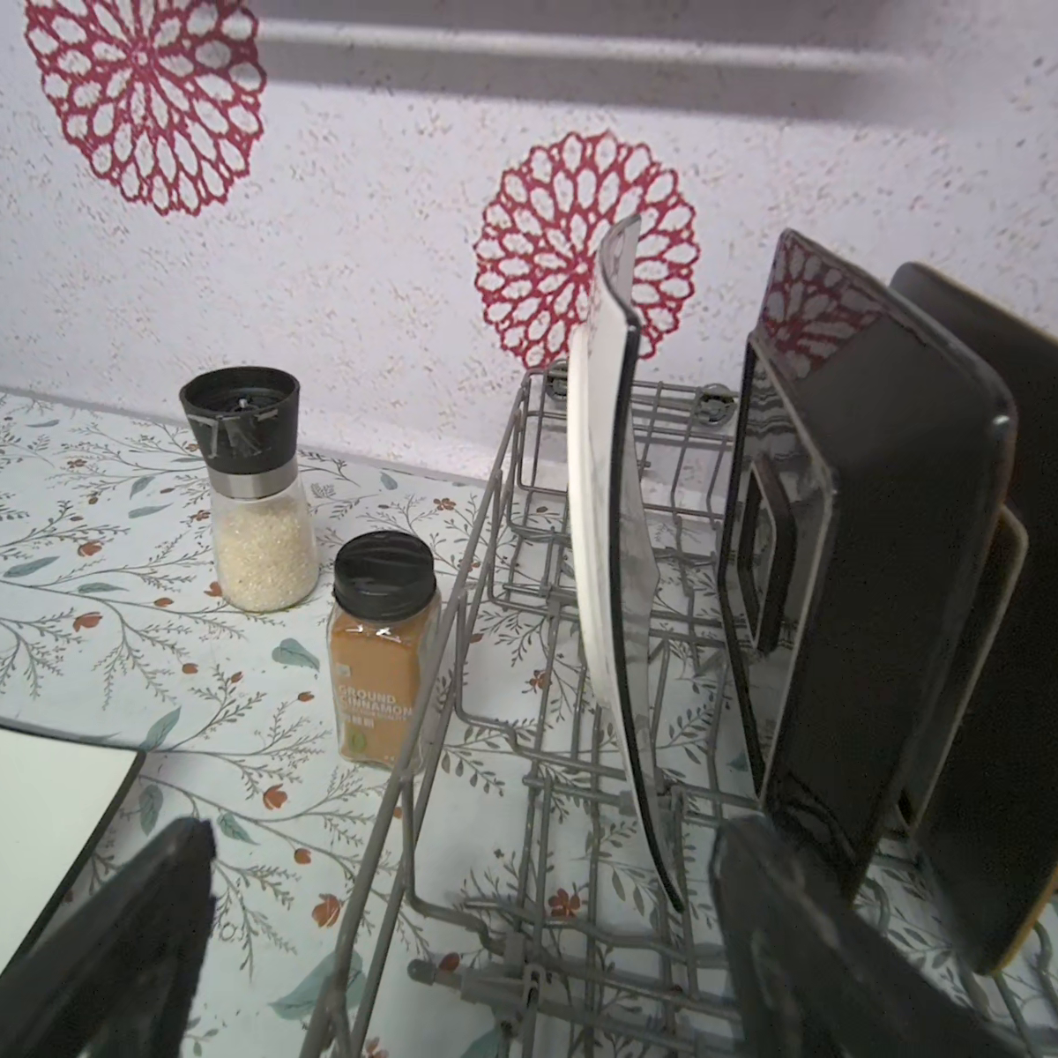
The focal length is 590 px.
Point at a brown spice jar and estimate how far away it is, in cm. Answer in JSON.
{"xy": [383, 622], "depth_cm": 23.7}
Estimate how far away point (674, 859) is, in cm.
25.8
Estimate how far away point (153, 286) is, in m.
0.558
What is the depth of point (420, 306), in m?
0.505
